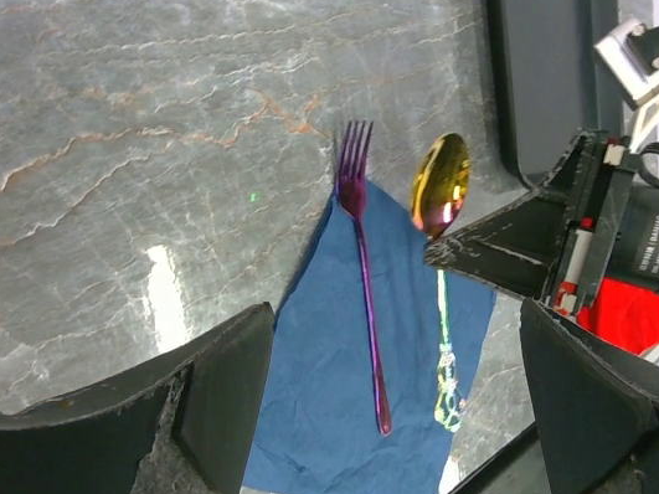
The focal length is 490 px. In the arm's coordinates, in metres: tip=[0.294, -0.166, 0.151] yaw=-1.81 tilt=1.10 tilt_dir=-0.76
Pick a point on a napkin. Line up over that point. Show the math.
Napkin: pixel (333, 402)
Going straight down, the gripper lands at: (207, 291)
Gap right in the image ≈ 0.080 m
Gap up in the image ≈ -0.075 m
Image right, in the arm's axes = (cos(yaw), sin(yaw)) = (cos(-1.81), sin(-1.81)) = (-0.237, -0.972)
Image up, in the arm's axes = (-sin(yaw), cos(yaw)) = (0.972, -0.237)
Move = gap right × image right + gap up × image up = 0.080 × (-0.237, -0.972) + (-0.075) × (0.972, -0.237) = (-0.092, -0.060) m
New position = tip + move = (0.294, -0.166) + (-0.092, -0.060) = (0.202, -0.226) m
Length of the move = √((-0.092)² + (-0.060)²) = 0.110 m
Lined up before moving (within 0.02 m)? 0.110 ≥ 0.02, so no
